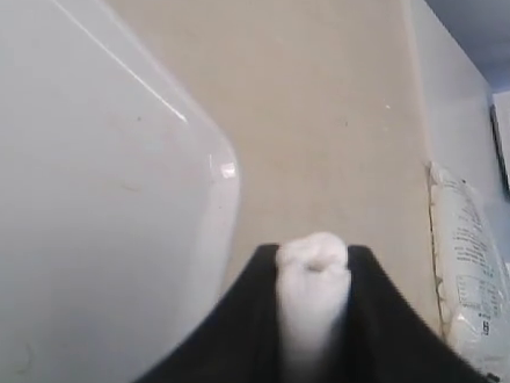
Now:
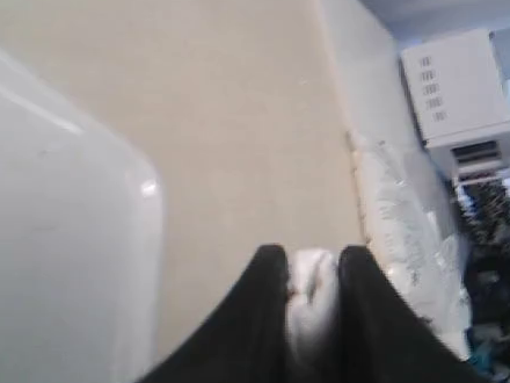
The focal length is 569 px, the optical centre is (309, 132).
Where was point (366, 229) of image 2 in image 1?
[439, 268]
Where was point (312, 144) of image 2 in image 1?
[391, 169]
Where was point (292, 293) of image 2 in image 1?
moved
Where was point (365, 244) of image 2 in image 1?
[437, 284]
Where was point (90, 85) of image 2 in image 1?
[185, 65]
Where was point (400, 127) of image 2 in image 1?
[485, 172]
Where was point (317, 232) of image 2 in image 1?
[387, 258]
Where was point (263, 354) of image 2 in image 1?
on the gripper
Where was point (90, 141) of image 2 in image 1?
[178, 116]
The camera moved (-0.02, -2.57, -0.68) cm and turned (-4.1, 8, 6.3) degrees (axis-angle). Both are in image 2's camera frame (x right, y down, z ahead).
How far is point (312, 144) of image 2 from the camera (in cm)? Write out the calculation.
Same point in image 1: (391, 169)
Lens distortion: small
Without the rotation = (391, 169) rotated by (4.1, -8, -6.3) degrees = (312, 123)
Shift in y = 123 - 144 = -21 px
Pixels from centre = 123 - 132 = -9 px
Depth = (focal length * move down - pixels from centre * move ahead) / shift = (569 * (-2.57) - (-9) * (-0.68)) / (-21) = (-1462.33 - 6.12) / (-21) = -1468.45 / (-21) = 69.9 cm
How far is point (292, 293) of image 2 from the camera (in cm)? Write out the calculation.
Same point in image 1: it moved, so can't triangulate
Depth ~ 10.5 cm
